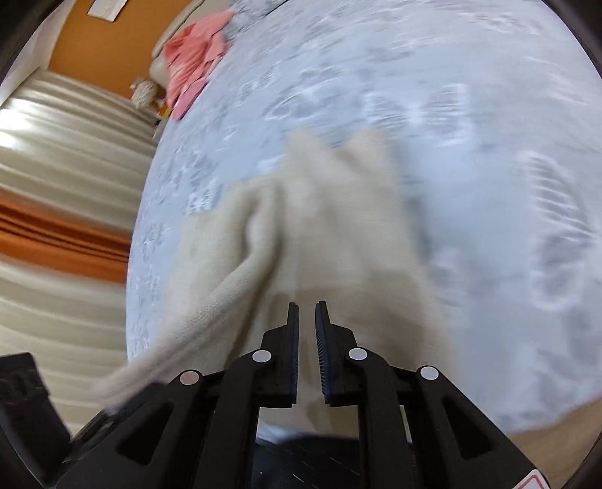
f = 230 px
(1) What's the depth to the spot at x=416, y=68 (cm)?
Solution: 16.2
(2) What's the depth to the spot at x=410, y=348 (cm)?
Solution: 12.3
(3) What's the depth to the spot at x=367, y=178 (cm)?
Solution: 16.4
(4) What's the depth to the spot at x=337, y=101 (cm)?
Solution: 21.9
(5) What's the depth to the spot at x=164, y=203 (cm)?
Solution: 53.8
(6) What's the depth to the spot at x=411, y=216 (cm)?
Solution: 14.8
